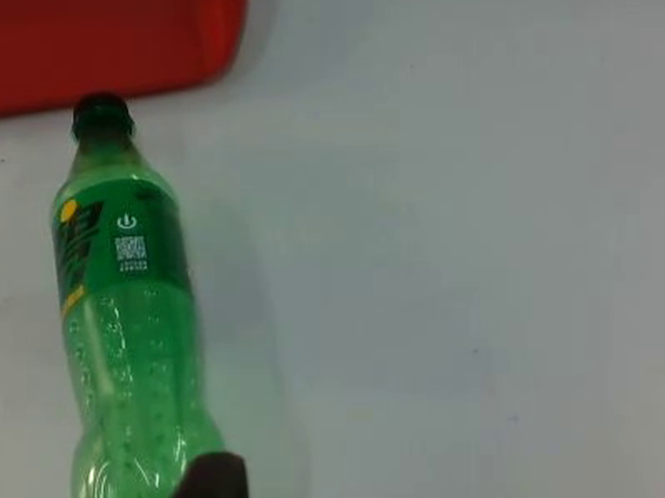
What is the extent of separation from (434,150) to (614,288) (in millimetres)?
122

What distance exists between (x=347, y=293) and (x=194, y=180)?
111 mm

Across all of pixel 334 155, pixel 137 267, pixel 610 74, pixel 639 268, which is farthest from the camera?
pixel 610 74

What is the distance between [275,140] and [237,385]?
0.16 metres

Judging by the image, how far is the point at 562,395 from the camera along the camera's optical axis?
1.479 feet

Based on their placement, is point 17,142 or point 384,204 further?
point 17,142

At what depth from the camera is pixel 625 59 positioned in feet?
1.93

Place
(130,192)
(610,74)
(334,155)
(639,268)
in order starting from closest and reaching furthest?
(130,192)
(639,268)
(334,155)
(610,74)

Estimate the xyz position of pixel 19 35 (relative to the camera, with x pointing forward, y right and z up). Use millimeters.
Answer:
(608, -189, 129)

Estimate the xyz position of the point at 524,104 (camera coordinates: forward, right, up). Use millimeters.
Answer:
(568, 106, 80)

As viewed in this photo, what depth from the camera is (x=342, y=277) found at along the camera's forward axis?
0.49 metres

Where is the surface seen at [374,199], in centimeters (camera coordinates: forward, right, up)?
(52.6, 2.2, 2.6)

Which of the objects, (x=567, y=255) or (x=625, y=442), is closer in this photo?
(x=625, y=442)

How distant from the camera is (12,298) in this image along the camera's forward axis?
0.49m

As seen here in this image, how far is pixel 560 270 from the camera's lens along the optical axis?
0.49m

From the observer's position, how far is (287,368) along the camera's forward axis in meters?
0.46

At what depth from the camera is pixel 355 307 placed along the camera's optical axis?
1.585ft

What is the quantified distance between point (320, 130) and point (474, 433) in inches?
7.84

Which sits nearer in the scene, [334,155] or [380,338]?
[380,338]

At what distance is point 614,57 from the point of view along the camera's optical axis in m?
0.59

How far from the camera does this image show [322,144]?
0.55 metres

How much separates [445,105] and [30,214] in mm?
233

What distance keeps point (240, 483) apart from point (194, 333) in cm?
32.4
